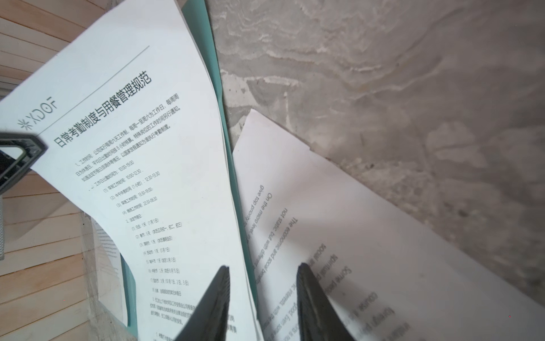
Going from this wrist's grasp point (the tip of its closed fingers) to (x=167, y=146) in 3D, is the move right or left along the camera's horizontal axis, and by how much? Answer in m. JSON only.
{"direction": "left", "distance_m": 0.077}

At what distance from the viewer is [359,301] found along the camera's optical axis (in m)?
0.084

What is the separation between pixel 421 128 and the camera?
6.9 cm

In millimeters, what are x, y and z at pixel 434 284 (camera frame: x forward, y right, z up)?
(68, 63, -39)

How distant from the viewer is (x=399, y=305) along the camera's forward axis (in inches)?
2.95

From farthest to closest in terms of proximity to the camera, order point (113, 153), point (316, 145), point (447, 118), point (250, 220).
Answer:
point (113, 153) → point (250, 220) → point (316, 145) → point (447, 118)

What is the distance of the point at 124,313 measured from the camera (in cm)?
29.4

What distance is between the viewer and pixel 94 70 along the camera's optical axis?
15.4 cm

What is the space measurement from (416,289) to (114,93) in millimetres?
224

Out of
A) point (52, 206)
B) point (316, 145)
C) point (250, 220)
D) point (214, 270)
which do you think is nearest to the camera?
point (316, 145)

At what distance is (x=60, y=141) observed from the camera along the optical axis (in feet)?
0.580

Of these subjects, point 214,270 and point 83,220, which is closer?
point 214,270

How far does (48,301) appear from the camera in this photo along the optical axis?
542 millimetres

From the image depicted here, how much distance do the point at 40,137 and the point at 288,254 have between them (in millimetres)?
239

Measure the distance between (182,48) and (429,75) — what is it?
5.80 inches

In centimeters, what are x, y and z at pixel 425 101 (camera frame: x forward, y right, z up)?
(6.8, 5.9, 2.2)

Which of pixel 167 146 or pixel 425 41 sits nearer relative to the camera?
pixel 425 41

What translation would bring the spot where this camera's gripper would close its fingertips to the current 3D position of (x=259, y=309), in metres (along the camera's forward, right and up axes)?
(0.027, 0.001, -0.034)

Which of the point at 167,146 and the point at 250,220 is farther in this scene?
the point at 167,146

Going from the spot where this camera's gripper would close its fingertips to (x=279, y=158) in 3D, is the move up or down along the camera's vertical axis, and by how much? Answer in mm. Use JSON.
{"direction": "up", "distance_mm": 55}

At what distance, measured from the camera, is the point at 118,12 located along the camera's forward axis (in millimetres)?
141

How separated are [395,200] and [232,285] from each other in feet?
0.375

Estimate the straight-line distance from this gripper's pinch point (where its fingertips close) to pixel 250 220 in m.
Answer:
0.034

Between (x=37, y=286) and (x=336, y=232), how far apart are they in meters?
0.840

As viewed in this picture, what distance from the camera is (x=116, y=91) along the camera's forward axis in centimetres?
15.8

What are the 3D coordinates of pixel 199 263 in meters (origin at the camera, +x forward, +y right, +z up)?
(0.158, -0.050, -0.075)

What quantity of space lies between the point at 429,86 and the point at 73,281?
888 mm
